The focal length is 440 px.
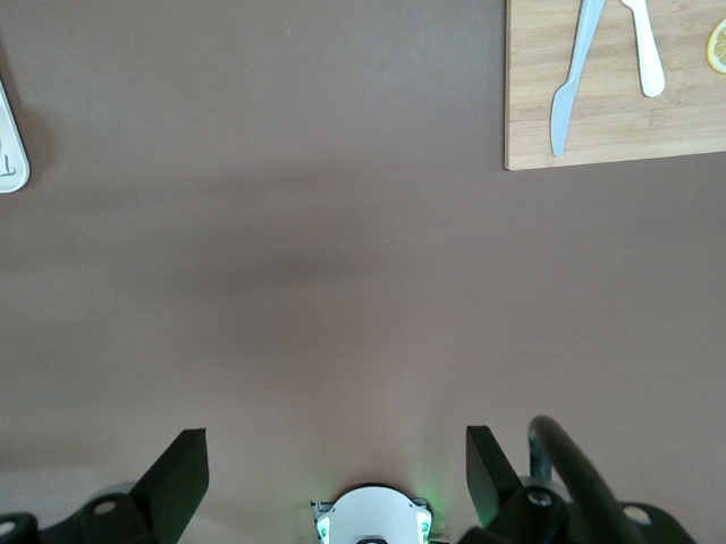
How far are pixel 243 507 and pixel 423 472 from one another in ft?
0.99

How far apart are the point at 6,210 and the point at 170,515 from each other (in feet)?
1.96

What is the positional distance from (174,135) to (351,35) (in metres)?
0.23

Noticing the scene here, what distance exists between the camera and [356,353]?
2.012 feet

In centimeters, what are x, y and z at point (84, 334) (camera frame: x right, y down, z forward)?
(-39.0, 8.5, 60.4)

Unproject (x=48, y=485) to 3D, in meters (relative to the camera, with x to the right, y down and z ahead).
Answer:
(-0.510, 0.341, 0.699)

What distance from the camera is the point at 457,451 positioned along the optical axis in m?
0.67

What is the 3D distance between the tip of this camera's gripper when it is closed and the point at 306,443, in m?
0.55

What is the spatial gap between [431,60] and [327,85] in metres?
0.12

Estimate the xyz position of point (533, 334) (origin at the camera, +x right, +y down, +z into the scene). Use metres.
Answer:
(0.232, 0.084, 0.603)

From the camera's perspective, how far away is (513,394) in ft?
2.09

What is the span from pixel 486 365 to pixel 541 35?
416mm

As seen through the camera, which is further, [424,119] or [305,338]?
[305,338]

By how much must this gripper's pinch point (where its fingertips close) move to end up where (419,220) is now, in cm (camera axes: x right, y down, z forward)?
(7.8, -12.6, 38.4)

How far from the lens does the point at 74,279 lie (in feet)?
1.89

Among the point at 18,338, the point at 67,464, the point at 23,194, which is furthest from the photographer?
the point at 67,464

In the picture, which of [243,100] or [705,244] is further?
[705,244]

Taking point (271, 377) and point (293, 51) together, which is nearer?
point (293, 51)

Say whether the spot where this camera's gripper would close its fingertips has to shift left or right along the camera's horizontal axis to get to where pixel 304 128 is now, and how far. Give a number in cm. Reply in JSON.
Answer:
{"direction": "left", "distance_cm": 6.0}

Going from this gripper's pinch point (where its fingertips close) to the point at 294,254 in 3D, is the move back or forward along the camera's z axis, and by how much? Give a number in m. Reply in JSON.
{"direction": "forward", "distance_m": 0.400}

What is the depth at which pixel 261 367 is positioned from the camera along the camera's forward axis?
621mm

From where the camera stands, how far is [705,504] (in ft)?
2.33

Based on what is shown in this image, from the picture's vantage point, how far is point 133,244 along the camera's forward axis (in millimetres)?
559

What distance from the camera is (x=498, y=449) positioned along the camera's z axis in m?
0.13

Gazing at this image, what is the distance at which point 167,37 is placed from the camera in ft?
1.56

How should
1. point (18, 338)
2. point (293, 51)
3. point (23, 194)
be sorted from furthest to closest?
1. point (18, 338)
2. point (23, 194)
3. point (293, 51)

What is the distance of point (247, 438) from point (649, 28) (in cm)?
73.2
